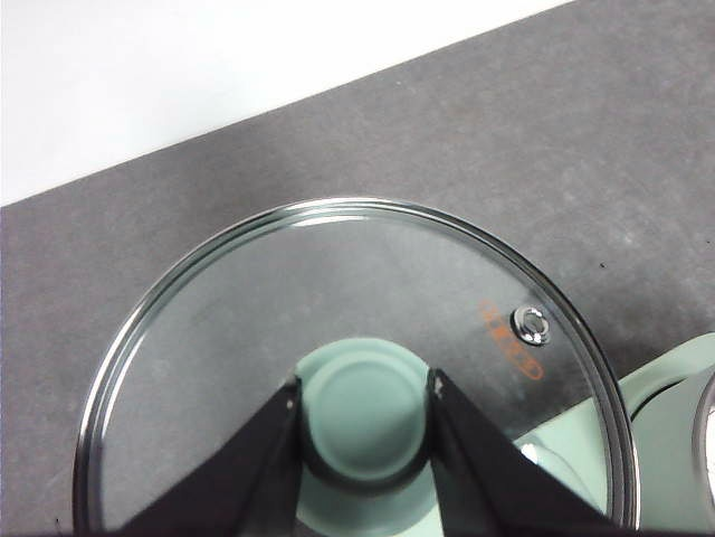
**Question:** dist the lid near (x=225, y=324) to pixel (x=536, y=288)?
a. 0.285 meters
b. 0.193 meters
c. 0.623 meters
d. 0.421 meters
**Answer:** a

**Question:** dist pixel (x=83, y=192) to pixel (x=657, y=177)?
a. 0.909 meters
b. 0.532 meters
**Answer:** b

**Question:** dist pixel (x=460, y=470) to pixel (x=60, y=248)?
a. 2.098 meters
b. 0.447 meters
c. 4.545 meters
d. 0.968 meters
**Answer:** b

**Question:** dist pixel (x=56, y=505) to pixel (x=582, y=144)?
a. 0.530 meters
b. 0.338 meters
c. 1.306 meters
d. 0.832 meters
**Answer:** a

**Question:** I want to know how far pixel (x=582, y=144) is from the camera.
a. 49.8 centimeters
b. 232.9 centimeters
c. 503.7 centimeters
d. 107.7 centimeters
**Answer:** a

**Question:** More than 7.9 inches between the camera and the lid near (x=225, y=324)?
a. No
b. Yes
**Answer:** b

